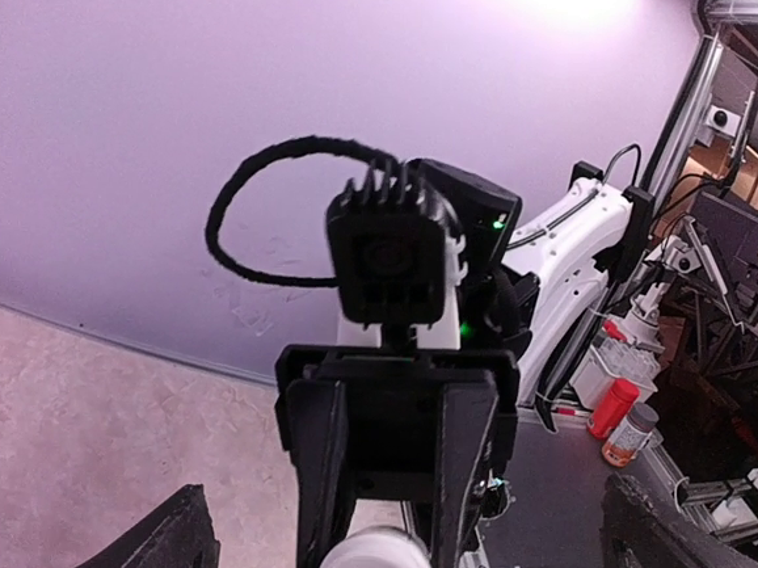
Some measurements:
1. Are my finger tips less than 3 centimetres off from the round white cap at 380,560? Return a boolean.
True
